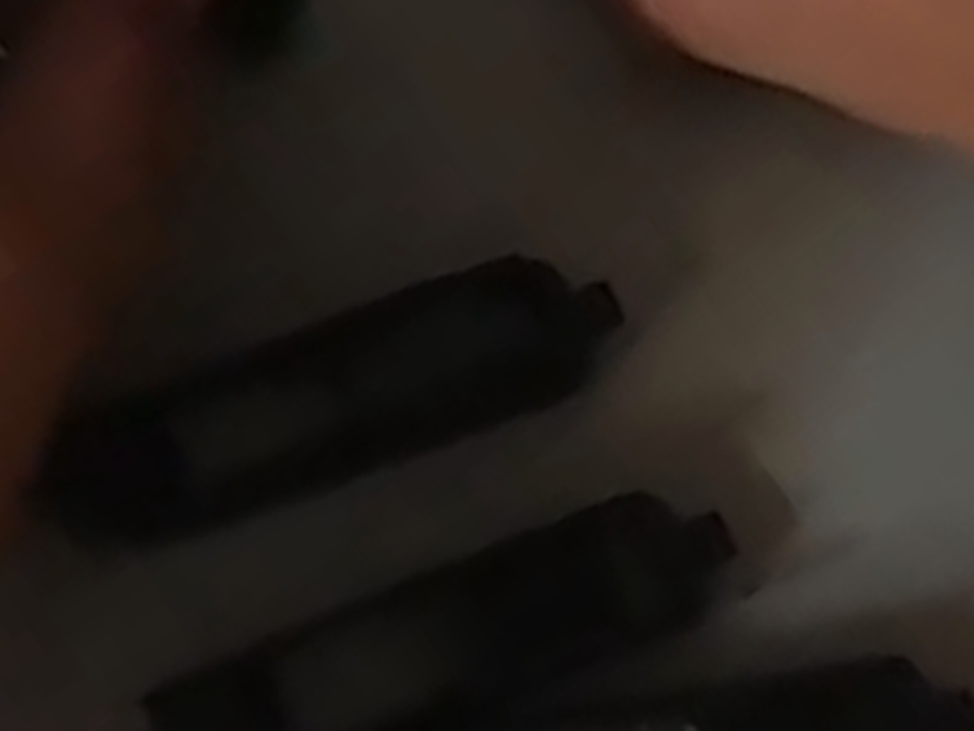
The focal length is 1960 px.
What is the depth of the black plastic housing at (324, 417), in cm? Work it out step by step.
Edge pixels: (35, 507), (614, 293)
Physical size ≈ 7.8 cm
Apparent size = √((614 - 35)² + (507 - 293)²) = 617 px
Depth = focal length × physical size / apparent size = 1960 × 7.8 / 617 = 24.8 cm
